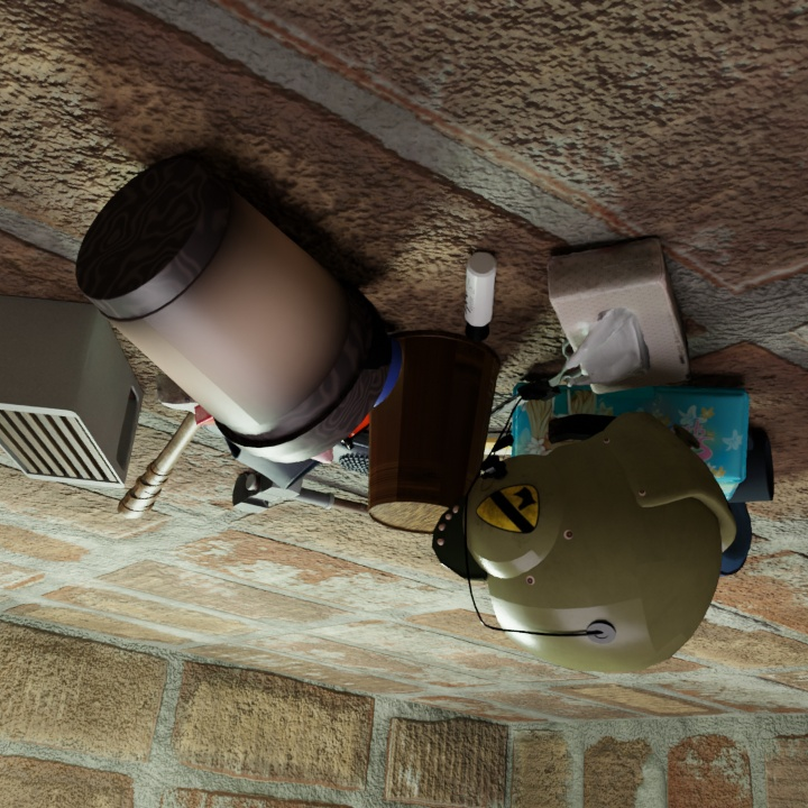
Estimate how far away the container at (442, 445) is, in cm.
101.1
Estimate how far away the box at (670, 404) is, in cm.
105.3
